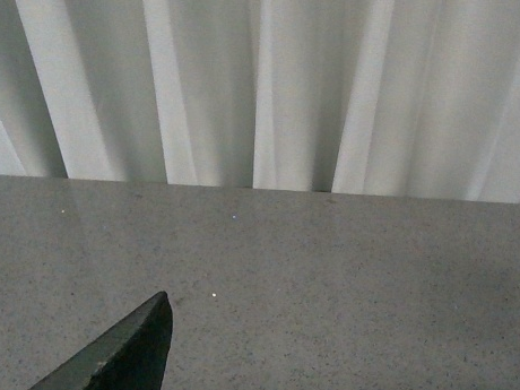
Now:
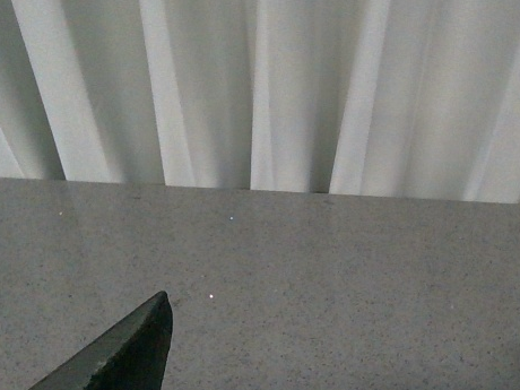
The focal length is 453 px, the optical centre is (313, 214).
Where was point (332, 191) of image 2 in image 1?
[335, 190]
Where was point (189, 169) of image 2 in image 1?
[191, 167]
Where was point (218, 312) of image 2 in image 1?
[221, 311]
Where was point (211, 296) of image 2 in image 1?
[214, 295]
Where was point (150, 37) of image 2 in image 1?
[154, 35]
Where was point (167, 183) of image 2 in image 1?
[170, 181]
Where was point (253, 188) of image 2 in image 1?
[256, 186]
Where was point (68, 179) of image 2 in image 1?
[70, 176]
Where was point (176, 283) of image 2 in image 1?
[179, 281]
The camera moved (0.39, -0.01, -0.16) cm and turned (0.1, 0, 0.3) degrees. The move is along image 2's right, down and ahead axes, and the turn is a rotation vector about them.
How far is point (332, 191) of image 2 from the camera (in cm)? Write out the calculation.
In image 1: (335, 190)
Lens distortion: small
With the camera's turn undone = (335, 190) rotated by (-0.1, 0, -0.3) degrees = (335, 191)
Parallax in x = 335 − 332 = 3 px, too small to triangulate
Depth by eye ≈ 68.5 cm
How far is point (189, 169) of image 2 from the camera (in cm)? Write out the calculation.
In image 1: (191, 167)
Lens distortion: small
With the camera's turn undone = (191, 167) rotated by (-0.1, 0, -0.3) degrees = (191, 168)
Parallax in x = 191 − 189 = 2 px, too small to triangulate
Depth by eye ≈ 66.9 cm
